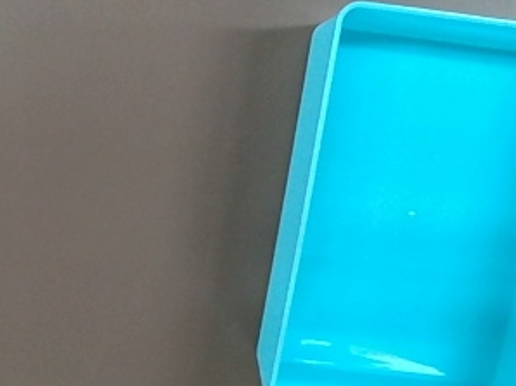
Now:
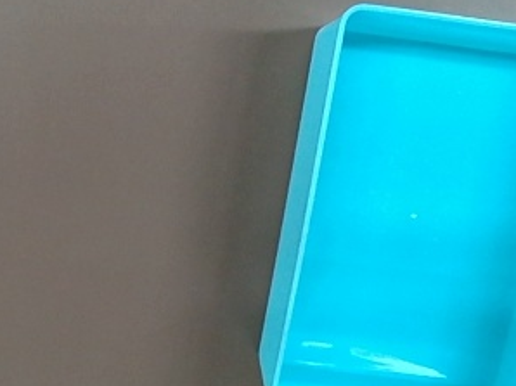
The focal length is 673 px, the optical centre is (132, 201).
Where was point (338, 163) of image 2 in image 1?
[336, 161]
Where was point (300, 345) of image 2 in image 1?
[298, 343]
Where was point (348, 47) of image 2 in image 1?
[345, 45]
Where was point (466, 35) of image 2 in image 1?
[463, 32]
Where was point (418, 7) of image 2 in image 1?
[415, 5]
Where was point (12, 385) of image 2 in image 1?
[11, 384]
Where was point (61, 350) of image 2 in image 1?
[59, 349]
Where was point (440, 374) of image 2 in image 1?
[439, 372]
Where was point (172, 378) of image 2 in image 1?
[170, 376]
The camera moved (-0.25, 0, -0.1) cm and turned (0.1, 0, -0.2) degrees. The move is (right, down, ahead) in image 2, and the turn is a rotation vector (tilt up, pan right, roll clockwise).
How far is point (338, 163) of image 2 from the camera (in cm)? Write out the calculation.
Same point in image 1: (336, 161)
Lens distortion: small
Without the rotation = (336, 161) rotated by (-0.1, 0, 0.2) degrees = (336, 163)
Disparity in x = 336 − 338 = -2 px, too small to triangulate
Estimated depth ≈ 57.2 cm
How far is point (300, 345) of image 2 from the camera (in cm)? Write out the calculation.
Same point in image 1: (298, 343)
Lens distortion: small
Without the rotation = (298, 343) rotated by (-0.1, 0, 0.2) degrees = (298, 345)
Disparity in x = 298 − 300 = -2 px, too small to triangulate
Estimated depth ≈ 60.9 cm
